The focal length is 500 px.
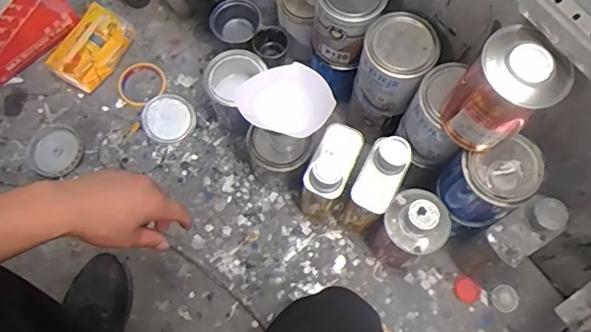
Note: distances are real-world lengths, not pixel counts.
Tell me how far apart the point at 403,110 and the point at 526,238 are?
0.269 metres

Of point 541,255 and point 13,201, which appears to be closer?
point 13,201

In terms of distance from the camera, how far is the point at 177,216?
54.9 centimetres

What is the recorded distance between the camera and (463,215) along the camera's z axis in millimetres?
779

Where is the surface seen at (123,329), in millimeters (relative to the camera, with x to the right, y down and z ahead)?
(-289, 274, 838)

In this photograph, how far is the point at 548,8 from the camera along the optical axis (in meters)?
0.521

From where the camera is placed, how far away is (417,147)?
771mm

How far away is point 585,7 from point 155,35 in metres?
0.807

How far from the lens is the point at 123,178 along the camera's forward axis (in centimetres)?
50.8

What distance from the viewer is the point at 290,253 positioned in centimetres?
89.7

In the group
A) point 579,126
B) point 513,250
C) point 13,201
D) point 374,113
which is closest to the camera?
point 13,201

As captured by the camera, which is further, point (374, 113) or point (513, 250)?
point (374, 113)

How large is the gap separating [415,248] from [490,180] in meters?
0.163

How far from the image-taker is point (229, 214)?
920mm

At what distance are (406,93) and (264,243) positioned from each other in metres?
0.368

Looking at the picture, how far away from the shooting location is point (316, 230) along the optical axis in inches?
35.91

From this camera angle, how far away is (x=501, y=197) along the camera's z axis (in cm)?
65.6

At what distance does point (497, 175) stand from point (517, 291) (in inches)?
12.46

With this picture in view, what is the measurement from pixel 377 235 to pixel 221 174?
312mm

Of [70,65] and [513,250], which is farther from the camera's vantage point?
[70,65]

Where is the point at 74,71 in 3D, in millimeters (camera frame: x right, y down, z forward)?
(-437, -186, 986)

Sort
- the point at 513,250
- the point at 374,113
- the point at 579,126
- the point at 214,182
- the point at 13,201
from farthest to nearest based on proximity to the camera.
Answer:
the point at 214,182
the point at 374,113
the point at 513,250
the point at 579,126
the point at 13,201

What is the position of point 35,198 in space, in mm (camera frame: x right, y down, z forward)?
(-234, 29, 448)
